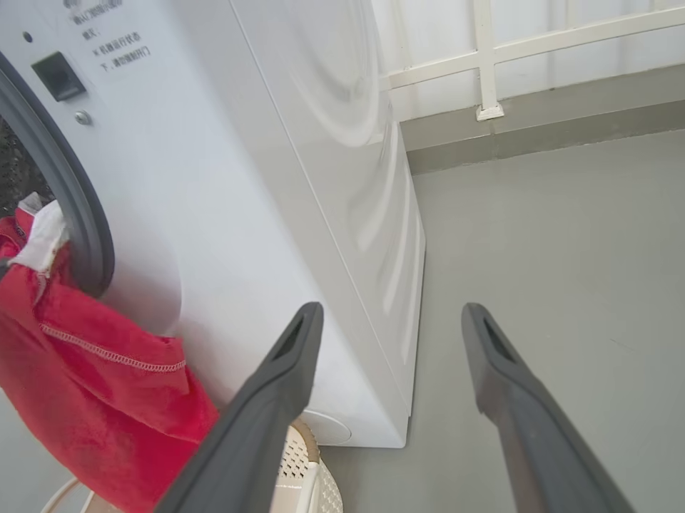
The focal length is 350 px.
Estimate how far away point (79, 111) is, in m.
0.176
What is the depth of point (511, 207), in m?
0.639
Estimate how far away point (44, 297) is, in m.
0.225
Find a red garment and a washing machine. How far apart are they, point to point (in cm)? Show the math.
Red garment: at (88, 399), depth: about 24.8 cm
Washing machine: at (245, 179), depth: about 17.2 cm
Difference across the image: about 20.6 cm
Depth difference = 24.8 - 17.2 = 7.6 cm
Distance = sqrt(difference across the image^2 + depth difference^2) = sqrt(20.6^2 + 7.6^2) = 22.0 cm
